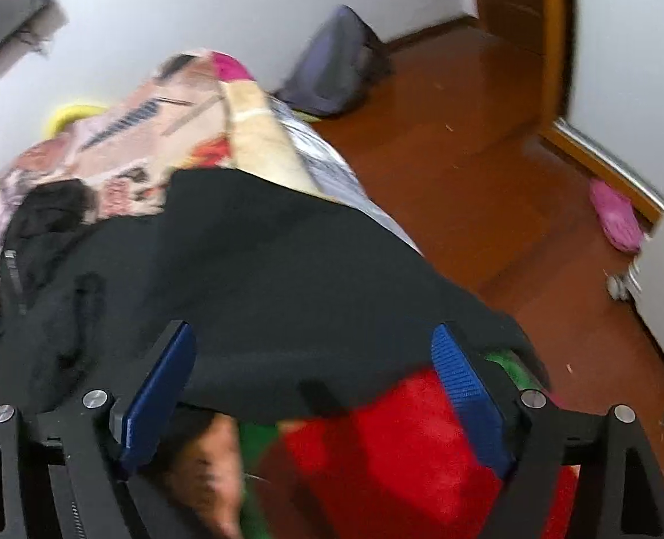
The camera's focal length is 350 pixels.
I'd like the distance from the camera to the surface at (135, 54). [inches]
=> Maybe 40.7 inches.
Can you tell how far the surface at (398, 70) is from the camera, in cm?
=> Around 141.1 centimetres.
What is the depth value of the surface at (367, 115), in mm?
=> 1266 millimetres or so.
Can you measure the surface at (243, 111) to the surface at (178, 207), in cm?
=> Just about 41.1 centimetres.
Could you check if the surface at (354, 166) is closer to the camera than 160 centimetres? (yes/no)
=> Yes.
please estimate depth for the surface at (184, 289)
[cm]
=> It's 23.6 centimetres away.
